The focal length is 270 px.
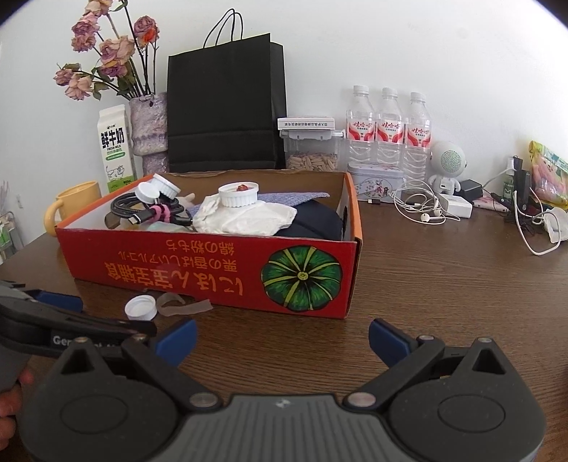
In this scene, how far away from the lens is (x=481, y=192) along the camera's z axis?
0.486m

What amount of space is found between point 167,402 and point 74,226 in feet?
1.034

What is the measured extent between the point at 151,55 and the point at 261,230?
26.47 inches

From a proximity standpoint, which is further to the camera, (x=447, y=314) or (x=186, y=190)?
(x=186, y=190)

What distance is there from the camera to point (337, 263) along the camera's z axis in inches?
7.16

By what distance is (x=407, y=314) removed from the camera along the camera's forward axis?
8.11 inches

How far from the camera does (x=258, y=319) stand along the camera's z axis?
0.207 metres

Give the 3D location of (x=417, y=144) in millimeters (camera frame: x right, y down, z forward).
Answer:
(272, -185, 488)

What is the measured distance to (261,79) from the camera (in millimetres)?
450

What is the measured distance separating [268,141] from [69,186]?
904mm

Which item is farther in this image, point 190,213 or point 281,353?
point 190,213

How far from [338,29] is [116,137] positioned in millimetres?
560

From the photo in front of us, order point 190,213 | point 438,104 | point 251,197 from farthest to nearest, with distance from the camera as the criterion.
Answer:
point 438,104, point 190,213, point 251,197

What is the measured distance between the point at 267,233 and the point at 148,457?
19.5 centimetres

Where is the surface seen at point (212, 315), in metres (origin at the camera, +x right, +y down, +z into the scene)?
(-0.060, 0.070, 0.211)

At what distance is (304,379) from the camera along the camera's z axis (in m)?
0.154

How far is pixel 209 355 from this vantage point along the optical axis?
172 mm

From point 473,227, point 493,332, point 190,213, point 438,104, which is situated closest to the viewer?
point 493,332

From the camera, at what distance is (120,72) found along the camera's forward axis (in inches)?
17.05

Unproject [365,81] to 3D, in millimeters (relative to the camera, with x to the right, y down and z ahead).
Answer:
(175, -329, 505)

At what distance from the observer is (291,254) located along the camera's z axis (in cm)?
18.5

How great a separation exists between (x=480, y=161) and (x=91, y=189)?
2.706ft

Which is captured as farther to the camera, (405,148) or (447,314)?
(405,148)
